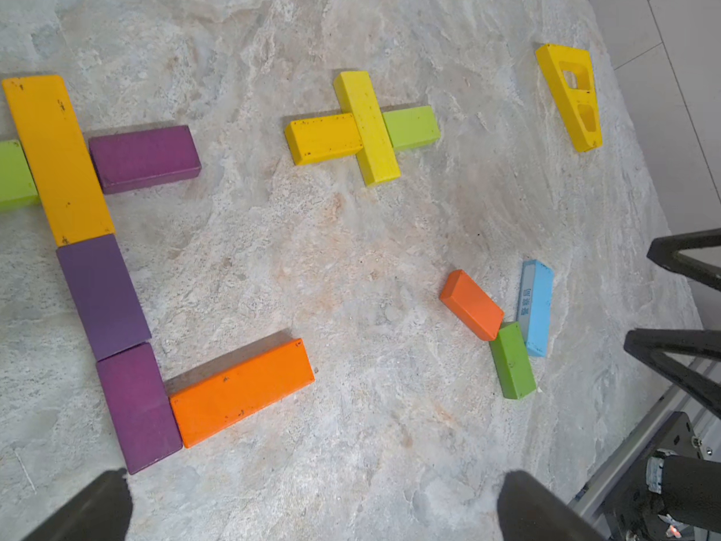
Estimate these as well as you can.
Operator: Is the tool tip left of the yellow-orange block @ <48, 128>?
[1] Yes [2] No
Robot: [2] No
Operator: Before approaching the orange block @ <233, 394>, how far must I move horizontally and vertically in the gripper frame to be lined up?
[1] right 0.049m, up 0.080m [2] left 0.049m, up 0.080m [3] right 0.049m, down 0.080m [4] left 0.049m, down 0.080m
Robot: [4] left 0.049m, down 0.080m
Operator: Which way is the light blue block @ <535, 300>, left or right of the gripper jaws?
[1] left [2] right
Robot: [2] right
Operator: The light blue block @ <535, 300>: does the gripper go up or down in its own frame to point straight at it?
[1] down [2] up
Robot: [1] down
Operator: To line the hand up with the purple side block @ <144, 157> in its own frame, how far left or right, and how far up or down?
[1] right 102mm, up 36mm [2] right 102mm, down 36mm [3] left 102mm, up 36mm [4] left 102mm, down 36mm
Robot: [3] left 102mm, up 36mm
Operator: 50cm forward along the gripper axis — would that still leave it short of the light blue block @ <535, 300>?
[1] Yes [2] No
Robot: [2] No
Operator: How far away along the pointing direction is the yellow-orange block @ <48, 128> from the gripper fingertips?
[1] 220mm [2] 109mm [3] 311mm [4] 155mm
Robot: [4] 155mm
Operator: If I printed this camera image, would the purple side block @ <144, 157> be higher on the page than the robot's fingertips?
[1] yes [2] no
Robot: [1] yes
